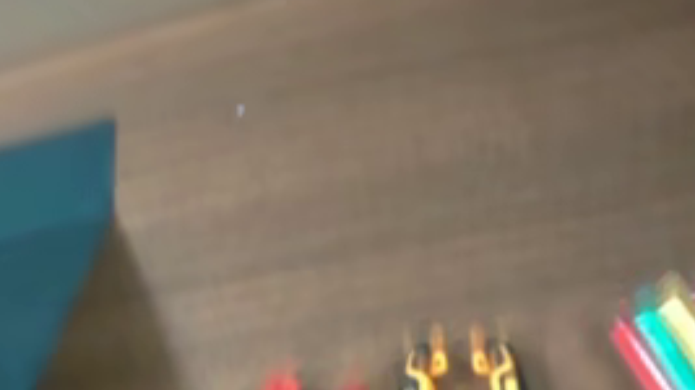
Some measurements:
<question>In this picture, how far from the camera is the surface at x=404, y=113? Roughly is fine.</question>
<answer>about 51 cm</answer>
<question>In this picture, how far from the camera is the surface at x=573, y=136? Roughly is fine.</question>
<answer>about 47 cm</answer>
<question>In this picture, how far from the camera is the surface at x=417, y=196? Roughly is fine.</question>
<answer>about 47 cm</answer>
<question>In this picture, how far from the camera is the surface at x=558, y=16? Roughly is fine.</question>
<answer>about 53 cm</answer>
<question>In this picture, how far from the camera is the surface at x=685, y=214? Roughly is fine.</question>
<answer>about 43 cm</answer>
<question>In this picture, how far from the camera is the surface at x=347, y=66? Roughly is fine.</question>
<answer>about 54 cm</answer>
